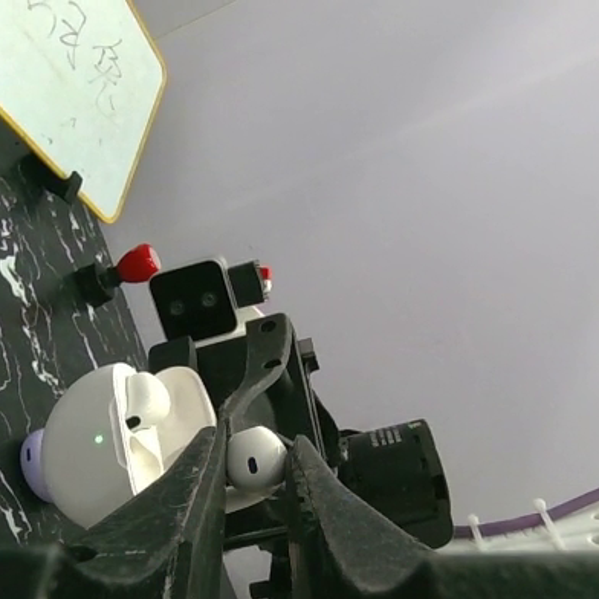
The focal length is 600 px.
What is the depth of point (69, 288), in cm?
55.2
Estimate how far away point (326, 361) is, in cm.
69.6
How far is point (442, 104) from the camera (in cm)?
67.1
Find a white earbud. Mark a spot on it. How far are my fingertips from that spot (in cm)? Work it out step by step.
Where the fingertips would meet: at (253, 447), depth ≈ 14.9 cm
White earbud: at (257, 451), depth ≈ 13.4 cm
Ahead = object depth − fingertip depth = 13.4 − 14.9 = -1.5 cm
Right of the fingertips ≈ 0.1 cm
Down from the fingertips ≈ -0.1 cm
Distance = √(ahead² + right² + down²) = √((-1.5)² + 0.1² + (-0.1)²) = 1.5 cm
